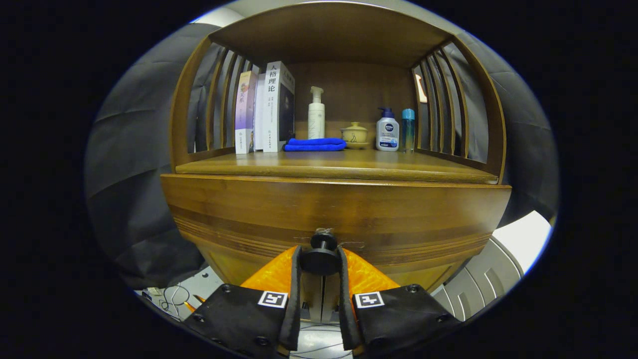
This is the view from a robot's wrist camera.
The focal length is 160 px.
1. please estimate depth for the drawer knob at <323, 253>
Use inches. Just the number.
4.9
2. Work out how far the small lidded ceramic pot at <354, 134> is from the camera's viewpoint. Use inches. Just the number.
15.6
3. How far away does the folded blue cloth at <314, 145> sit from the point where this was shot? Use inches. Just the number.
13.5
